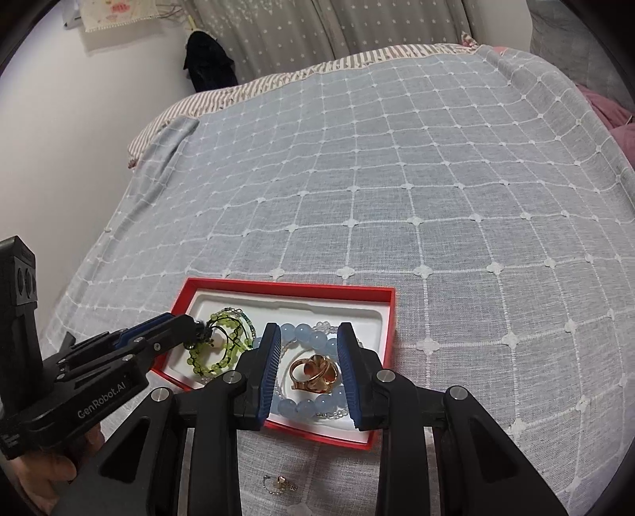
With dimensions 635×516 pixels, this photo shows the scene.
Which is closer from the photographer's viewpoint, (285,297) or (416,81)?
(285,297)

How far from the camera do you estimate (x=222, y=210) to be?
0.39 m

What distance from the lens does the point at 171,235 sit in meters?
0.41

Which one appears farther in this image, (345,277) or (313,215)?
(313,215)

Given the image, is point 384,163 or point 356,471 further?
point 384,163

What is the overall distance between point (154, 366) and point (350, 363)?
165 millimetres

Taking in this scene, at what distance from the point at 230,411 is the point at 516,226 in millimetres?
291

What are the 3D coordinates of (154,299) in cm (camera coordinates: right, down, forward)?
(-22.4, 4.6, 29.9)

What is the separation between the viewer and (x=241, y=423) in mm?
62

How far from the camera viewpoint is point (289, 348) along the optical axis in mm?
157

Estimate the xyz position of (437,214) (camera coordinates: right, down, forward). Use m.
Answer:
(0.141, -0.059, 0.241)

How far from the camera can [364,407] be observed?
0.07 metres

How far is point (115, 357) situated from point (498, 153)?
517 mm

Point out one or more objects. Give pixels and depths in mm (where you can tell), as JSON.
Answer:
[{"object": "gold hair clip", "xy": [314, 370], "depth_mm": 138}, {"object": "small gold earring", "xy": [279, 484]}, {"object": "blue bracelet", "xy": [305, 331]}, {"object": "checked grey bedspread", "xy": [396, 178], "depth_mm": 307}, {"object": "tray", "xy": [285, 287], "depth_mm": 167}]

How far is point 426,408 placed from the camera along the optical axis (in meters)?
0.06

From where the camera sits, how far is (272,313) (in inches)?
6.95

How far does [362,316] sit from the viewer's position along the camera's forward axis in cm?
15.1

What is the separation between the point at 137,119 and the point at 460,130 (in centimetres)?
218.6
